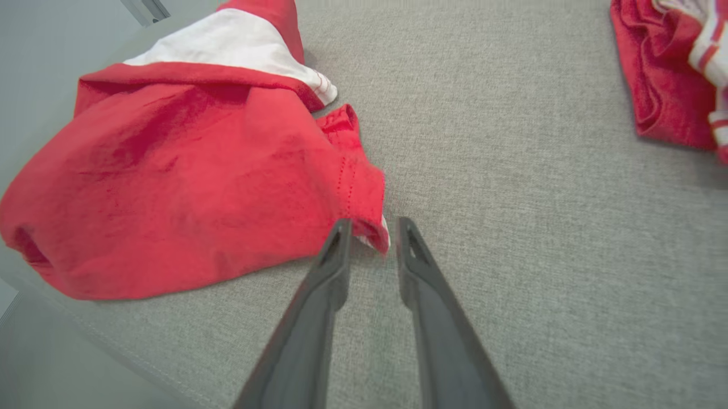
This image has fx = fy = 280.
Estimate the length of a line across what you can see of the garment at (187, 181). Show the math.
Real size ≈ 17.0 cm
Opposite edges: (160, 40), (207, 285)
Size in pixels = √((207 − 160)² + (285 − 40)²) = 249 px
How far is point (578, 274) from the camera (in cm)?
12.3
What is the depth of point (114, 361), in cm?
19.4
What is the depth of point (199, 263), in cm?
17.3
